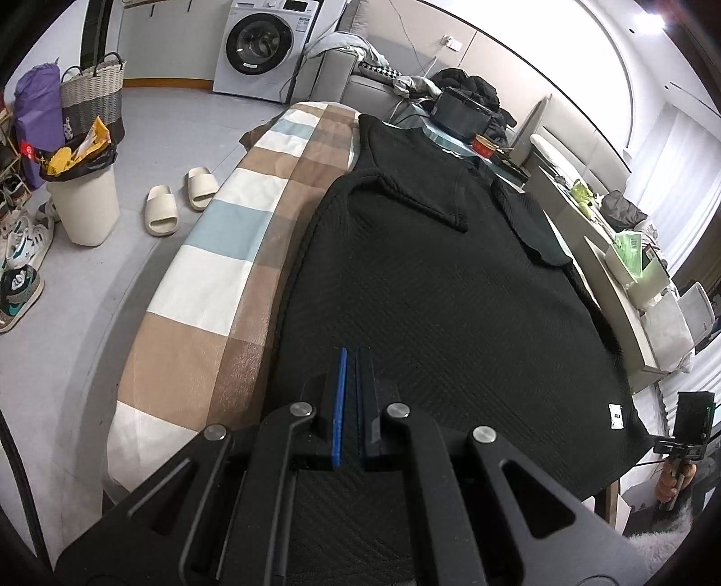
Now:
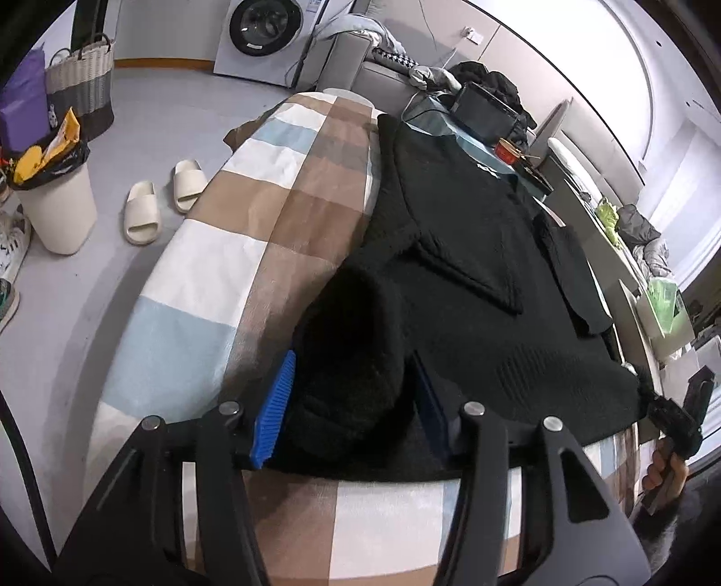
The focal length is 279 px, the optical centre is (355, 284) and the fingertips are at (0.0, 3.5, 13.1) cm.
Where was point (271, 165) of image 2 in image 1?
[285, 145]
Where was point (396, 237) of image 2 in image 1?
[364, 177]
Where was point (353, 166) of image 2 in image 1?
[340, 147]
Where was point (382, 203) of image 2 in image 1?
[358, 164]
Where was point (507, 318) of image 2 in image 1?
[454, 232]
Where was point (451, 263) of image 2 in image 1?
[406, 195]
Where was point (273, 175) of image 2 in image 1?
[287, 150]
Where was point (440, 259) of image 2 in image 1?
[398, 192]
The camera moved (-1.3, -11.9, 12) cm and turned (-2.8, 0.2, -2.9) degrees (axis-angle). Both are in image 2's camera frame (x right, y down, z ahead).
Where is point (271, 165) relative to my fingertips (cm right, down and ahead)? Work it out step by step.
Match in image 1: (285, 145)
Lens distortion: too large to triangulate
Estimated depth ≈ 24.7 cm
Right of the camera ≈ -8.2 cm
Down from the camera ≈ -11.6 cm
From the fingertips = (right, down, depth) - fingertips = (-8.2, -11.6, 24.7) - (0.0, 3.5, 13.1) = (-8.2, -15.1, 11.6) cm
Is that point where the fingertips would close? no
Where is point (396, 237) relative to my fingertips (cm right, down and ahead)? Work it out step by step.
Match in image 1: (364, 177)
Lens distortion: too large to triangulate
Estimated depth ≈ 21.6 cm
Right of the camera = (x - centre x) * depth / focal length = (396 - 355) * 21.6 / 279 = 3.2 cm
Down from the camera = (y - centre y) * depth / focal length = (237 - 284) * 21.6 / 279 = -3.6 cm
From the fingertips = (right, down, depth) - fingertips = (3.2, -3.6, 21.6) - (0.0, 3.5, 13.1) = (3.2, -7.1, 8.5) cm
Is that point where the fingertips would close? no
